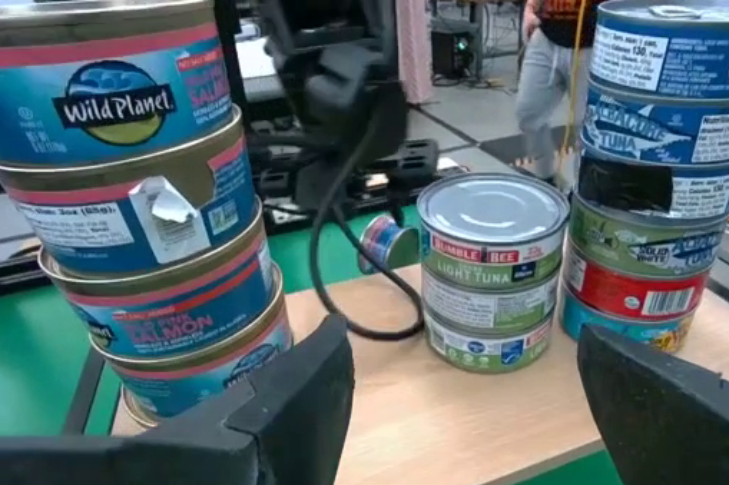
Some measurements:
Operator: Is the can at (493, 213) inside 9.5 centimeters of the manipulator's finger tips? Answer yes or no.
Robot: No.
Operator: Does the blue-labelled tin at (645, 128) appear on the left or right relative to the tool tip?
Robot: right
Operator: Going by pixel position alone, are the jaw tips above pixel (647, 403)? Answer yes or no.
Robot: Yes.
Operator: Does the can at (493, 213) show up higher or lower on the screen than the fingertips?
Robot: Higher.
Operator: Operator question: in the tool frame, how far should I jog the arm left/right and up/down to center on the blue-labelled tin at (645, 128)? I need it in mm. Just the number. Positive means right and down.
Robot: [90, -36]
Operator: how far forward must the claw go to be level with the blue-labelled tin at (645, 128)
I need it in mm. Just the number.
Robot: 125
